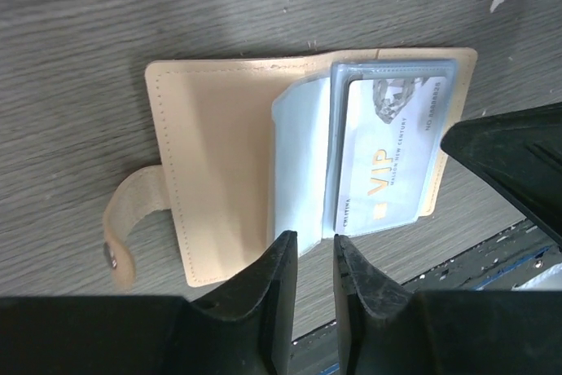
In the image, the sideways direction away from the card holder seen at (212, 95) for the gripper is right.
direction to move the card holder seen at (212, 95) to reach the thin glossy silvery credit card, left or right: right
